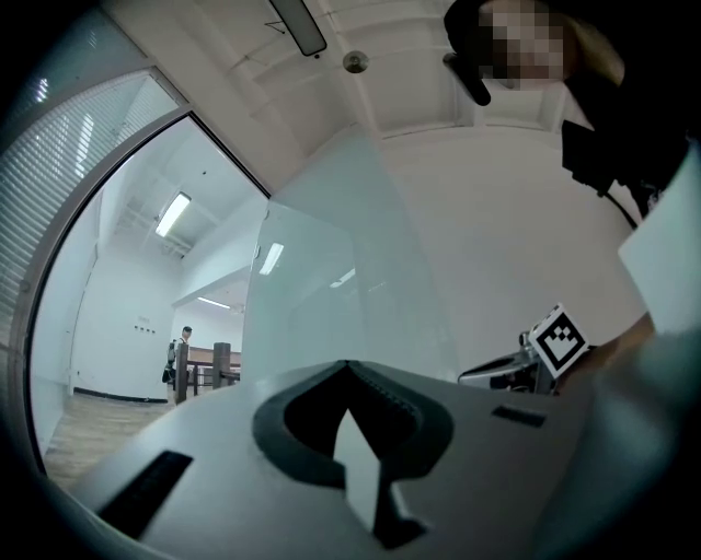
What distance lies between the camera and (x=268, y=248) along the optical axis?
945 millimetres

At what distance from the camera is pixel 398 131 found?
1.730m

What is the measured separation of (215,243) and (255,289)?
253.3cm

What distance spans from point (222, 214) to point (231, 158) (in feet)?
7.782

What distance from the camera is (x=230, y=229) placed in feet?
7.730

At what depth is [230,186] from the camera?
2191 mm

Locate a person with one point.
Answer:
[176,356]

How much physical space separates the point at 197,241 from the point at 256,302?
3.554 m

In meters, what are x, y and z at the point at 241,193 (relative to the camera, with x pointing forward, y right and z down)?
(2.355, -1.852, -1.511)

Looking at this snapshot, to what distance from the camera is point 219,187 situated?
2133mm

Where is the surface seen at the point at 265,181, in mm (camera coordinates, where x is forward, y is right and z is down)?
(1129, -671, -804)

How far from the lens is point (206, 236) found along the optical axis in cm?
269.2

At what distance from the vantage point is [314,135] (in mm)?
1778

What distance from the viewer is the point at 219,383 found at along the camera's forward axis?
1.312m
